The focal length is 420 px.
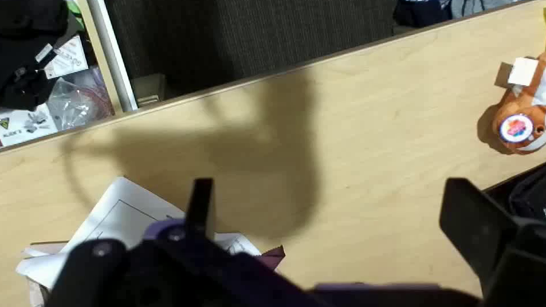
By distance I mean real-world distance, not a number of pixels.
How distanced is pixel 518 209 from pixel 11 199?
68.1cm

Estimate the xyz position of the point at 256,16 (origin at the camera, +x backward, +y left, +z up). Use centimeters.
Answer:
(-129.9, 5.3, 42.5)

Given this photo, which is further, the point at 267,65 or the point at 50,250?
the point at 267,65

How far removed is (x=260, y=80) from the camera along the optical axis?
1.673 feet

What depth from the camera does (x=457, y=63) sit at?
0.56 metres

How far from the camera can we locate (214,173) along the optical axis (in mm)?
536

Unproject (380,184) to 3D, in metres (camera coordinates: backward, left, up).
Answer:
(-0.596, -0.150, -0.043)

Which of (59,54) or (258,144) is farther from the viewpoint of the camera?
(59,54)

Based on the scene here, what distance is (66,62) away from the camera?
628 mm

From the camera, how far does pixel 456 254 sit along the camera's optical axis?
2.196 feet

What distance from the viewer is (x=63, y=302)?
86 mm

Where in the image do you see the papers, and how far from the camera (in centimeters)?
(129, 212), 52.3 centimeters

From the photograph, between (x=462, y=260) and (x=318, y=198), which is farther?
(x=462, y=260)

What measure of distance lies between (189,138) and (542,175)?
1.647ft

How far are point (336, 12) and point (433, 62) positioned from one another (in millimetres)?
873

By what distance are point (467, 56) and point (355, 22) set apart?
0.88 meters

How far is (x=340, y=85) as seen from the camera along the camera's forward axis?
1.751 ft

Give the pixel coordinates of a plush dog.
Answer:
(533,100)

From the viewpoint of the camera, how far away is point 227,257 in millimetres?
97
